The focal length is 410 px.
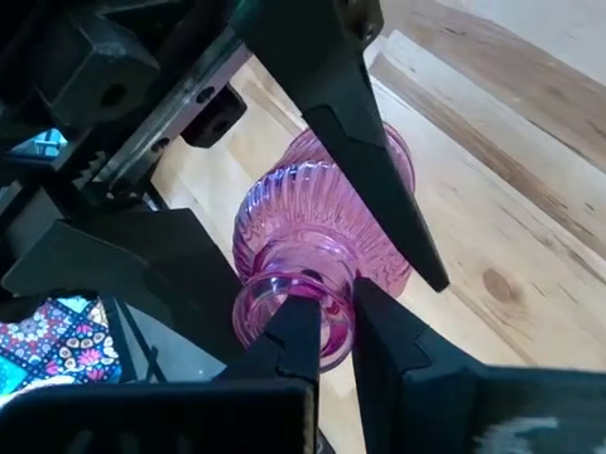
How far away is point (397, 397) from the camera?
0.070 m

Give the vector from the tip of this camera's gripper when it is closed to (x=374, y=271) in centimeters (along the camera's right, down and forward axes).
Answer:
(1.2, -0.6, 0.8)

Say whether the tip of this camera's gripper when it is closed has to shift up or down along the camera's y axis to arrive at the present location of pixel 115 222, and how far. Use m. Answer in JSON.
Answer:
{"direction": "up", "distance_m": 0.020}

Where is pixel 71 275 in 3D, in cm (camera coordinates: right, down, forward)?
(-6.4, 1.4, 11.2)

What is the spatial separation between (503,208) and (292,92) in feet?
0.947

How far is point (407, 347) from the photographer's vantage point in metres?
0.070

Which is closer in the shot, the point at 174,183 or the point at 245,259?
the point at 245,259

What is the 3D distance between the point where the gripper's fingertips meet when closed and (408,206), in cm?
3.1

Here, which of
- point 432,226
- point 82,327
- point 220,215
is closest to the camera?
point 432,226

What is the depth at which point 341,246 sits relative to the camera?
11.1 cm

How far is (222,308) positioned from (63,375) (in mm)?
2232

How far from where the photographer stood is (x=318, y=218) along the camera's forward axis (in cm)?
11.4

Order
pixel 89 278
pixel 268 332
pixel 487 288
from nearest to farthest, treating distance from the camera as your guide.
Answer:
pixel 268 332 → pixel 89 278 → pixel 487 288

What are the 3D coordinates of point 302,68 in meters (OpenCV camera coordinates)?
(0.000, -0.034, 0.089)

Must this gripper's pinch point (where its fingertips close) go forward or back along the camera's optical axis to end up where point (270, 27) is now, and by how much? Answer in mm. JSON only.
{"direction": "back", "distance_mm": 26}

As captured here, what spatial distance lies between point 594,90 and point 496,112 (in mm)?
64

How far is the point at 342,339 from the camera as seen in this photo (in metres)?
0.097

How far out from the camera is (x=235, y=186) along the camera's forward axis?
519mm

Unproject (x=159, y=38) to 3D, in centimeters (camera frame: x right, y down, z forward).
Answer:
(-3.7, -4.8, 10.4)

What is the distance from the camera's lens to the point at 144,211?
13.3 centimetres

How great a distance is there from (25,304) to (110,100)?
8.5cm

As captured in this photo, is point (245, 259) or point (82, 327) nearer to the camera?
point (245, 259)

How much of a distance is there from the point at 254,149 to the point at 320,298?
16.55 inches

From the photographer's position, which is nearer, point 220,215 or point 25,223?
point 25,223

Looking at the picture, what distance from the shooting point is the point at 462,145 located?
348mm

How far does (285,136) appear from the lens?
0.464 meters
